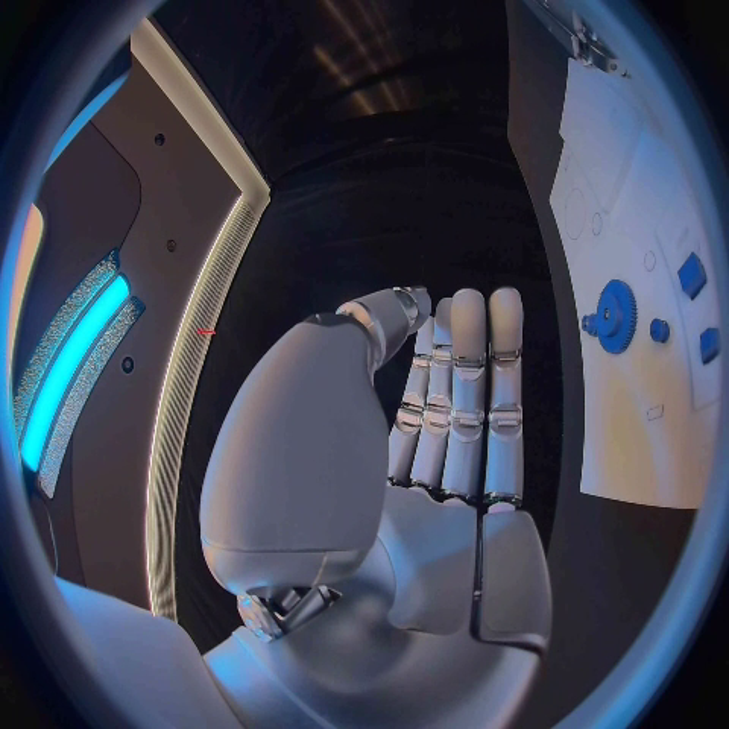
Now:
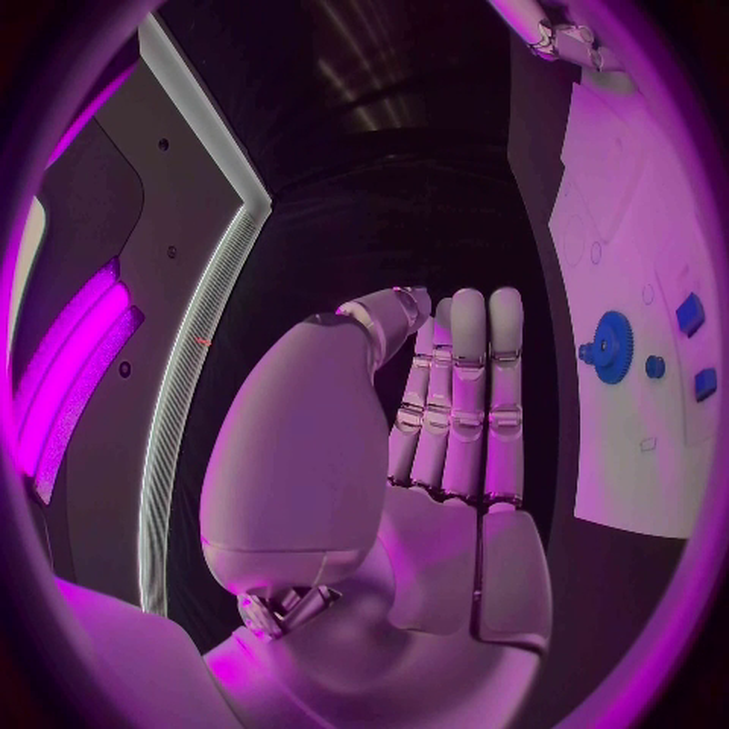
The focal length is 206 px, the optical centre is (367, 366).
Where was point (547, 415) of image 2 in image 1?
[550, 397]
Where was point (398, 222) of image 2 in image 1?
[398, 205]
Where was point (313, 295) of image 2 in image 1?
[314, 281]
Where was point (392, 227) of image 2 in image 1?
[392, 210]
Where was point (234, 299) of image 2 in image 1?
[235, 290]
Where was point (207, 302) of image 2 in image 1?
[208, 294]
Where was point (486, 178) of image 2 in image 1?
[487, 160]
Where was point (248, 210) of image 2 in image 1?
[246, 200]
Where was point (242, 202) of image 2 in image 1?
[240, 192]
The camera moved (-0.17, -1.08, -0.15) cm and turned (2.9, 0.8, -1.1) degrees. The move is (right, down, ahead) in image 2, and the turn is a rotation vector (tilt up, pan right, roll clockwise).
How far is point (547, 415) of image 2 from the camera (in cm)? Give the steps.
Same point in image 1: (550, 397)
Lens distortion: too large to triangulate
Depth ~ 48.6 cm
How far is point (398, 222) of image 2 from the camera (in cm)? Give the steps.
Same point in image 1: (398, 205)
Lens distortion: too large to triangulate
Depth ~ 100.5 cm
